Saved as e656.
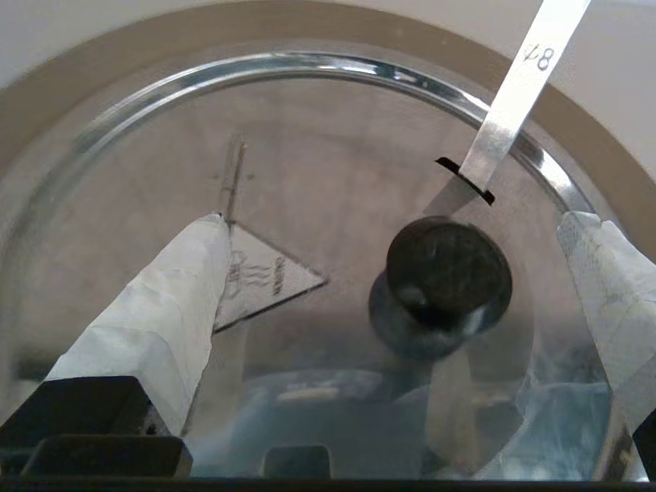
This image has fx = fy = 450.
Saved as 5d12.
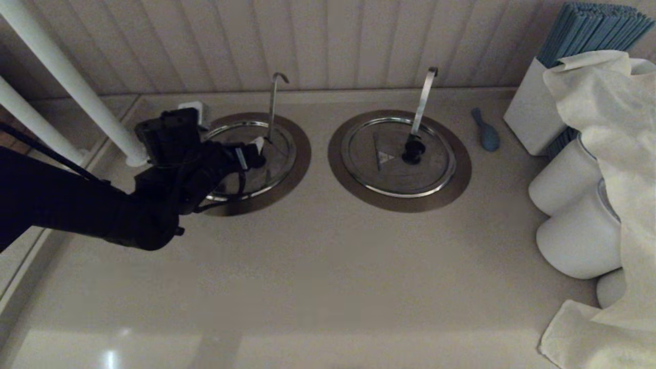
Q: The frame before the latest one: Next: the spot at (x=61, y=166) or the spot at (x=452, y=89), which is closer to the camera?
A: Looking at the spot at (x=61, y=166) and the spot at (x=452, y=89), the camera sits closer to the spot at (x=61, y=166).
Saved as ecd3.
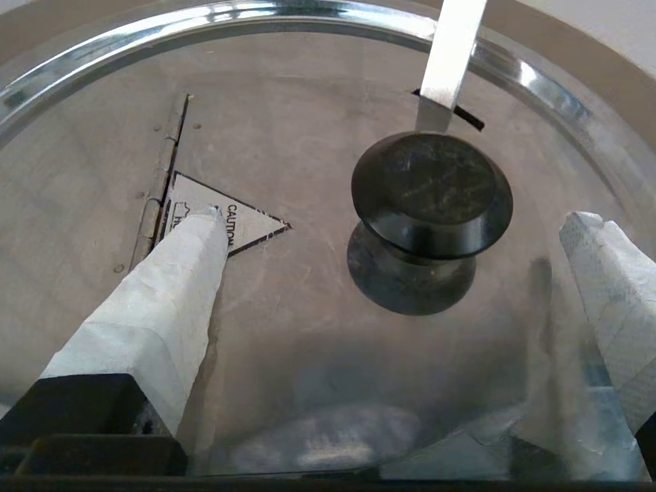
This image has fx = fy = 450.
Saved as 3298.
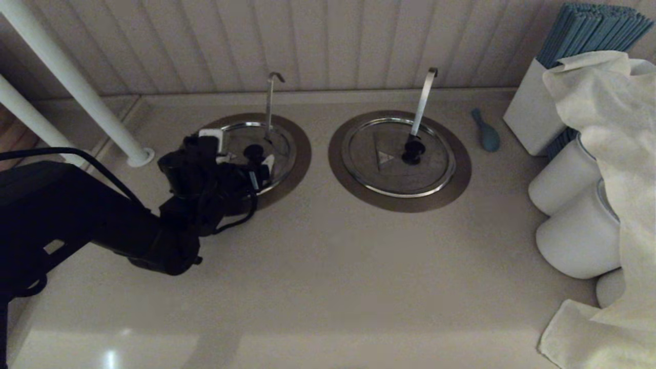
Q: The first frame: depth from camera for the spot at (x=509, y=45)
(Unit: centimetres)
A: Seen from the camera, the spot at (x=509, y=45) lies at a depth of 25.4 cm.
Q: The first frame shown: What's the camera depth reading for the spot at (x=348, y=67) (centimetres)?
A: The spot at (x=348, y=67) lies at roughly 21.4 cm from the camera.
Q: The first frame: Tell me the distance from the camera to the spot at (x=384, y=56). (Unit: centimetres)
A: The spot at (x=384, y=56) lies at roughly 22.2 cm from the camera.
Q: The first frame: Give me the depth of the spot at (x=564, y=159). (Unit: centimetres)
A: The depth at the spot at (x=564, y=159) is 20.0 cm.
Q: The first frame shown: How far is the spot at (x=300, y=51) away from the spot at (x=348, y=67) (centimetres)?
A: In the real scene, the spot at (x=300, y=51) and the spot at (x=348, y=67) are separated by 2.4 cm, point to point.
